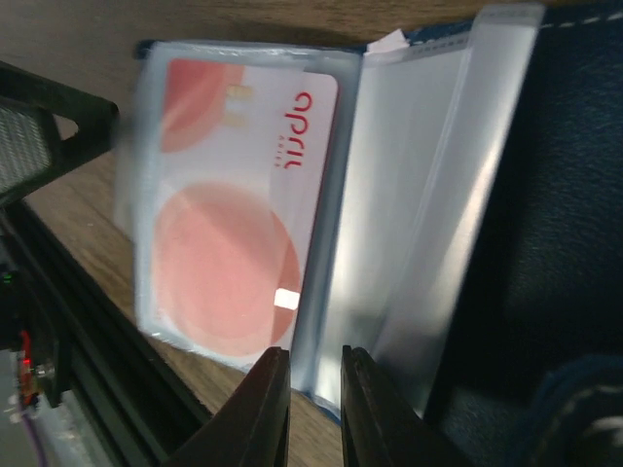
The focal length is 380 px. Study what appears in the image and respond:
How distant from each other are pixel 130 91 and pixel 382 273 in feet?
0.558

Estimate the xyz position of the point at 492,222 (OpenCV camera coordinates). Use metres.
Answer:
(0.036, -0.002, 0.075)

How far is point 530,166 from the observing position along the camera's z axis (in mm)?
71

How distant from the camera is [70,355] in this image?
275mm

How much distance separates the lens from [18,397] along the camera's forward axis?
14.08 inches

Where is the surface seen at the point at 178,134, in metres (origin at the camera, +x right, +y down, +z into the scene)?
(-0.041, -0.031, 0.118)

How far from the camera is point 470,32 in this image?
6.9cm

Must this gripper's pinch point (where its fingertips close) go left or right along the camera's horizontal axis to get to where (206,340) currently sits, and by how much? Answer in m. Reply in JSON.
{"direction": "left", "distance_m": 0.035}

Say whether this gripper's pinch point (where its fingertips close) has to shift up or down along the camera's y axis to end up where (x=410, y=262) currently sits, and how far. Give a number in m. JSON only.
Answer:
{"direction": "up", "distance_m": 0.028}

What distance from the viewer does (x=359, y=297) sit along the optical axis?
0.090 meters

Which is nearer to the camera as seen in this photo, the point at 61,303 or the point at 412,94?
the point at 412,94

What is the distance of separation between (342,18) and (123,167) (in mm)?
147

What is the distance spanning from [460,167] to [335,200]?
0.104 feet

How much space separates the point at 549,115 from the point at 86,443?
0.319 metres

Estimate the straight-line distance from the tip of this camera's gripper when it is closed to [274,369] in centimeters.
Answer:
1.9

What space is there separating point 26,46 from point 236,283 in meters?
0.327

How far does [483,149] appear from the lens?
0.224ft

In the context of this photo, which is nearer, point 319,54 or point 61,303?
point 319,54

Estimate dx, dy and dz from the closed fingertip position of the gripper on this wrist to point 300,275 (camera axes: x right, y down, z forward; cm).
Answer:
(-0.4, -2.3, 0.4)

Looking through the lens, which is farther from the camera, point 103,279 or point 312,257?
point 103,279

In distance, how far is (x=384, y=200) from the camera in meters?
0.084

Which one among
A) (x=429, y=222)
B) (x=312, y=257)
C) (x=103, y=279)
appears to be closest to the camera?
(x=429, y=222)

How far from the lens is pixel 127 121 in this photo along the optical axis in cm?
19.5

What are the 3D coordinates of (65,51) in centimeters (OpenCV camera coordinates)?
(-16.1, -12.0, 24.8)

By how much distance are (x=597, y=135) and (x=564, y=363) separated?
0.041 m

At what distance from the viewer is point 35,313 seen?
0.297m

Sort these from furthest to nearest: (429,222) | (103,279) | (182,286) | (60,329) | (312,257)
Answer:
(60,329), (103,279), (182,286), (312,257), (429,222)
